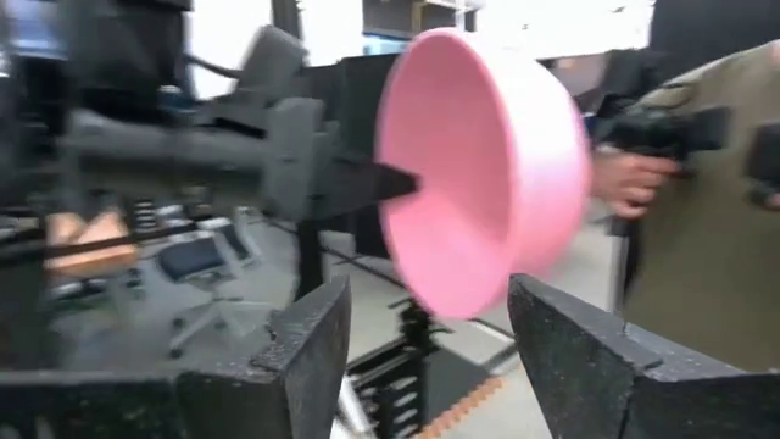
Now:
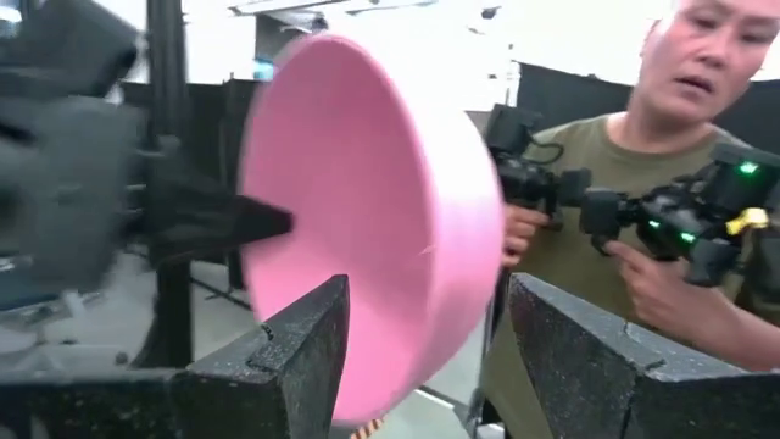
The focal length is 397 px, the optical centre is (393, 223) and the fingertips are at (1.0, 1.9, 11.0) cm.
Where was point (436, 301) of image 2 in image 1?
[517, 252]
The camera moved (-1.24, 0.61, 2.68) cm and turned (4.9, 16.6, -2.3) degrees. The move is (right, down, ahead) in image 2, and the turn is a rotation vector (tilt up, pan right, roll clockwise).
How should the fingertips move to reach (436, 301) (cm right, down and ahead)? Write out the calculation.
In image 1: (517, 252)
Lens distortion: small
With the camera's turn undone = (517, 252) rotated by (-4.9, -16.6, 2.3) degrees = (397, 287)
Disparity in x = 397 - 436 = -39 px
Pixels from centre = 397 - 393 = 4 px
Depth = (focal length × move right - pixels from centre × move ahead) / disparity = (397 × (-1.24) - 4 × 2.68) / (-39) = (-492.28 - 10.72) / (-39) = -503 / (-39) = 12.9 cm
Right of the camera = (x - centre x) × depth / focal length = (436 - 393) × 12.9 / 397 = 1.4 cm
Down from the camera = (y - centre y) × depth / focal length = (301 - 223) × 12.9 / 397 = 2.5 cm
From the fingertips = (right, down, depth) - fingertips = (1.4, 2.5, 12.9) - (1.0, 1.9, 11.0) = (0.4, 0.6, 1.9) cm
Between the fingers? no
